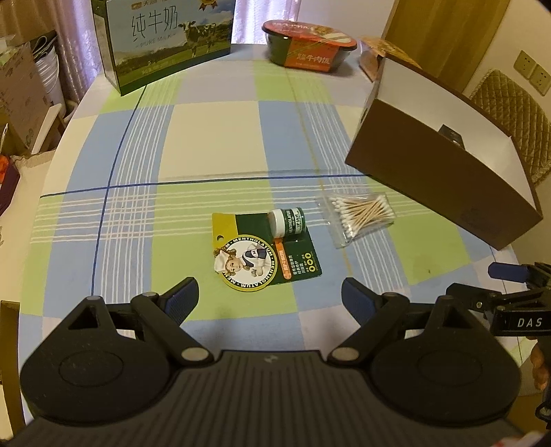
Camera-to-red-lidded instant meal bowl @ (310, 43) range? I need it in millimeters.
Close to 426 mm.
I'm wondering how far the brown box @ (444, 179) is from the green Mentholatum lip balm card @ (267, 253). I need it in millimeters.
Roughly 261 mm in a straight line.
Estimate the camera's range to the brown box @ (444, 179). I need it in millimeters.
About 295 mm.
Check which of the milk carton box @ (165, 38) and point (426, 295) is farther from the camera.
The milk carton box @ (165, 38) sits farther back.
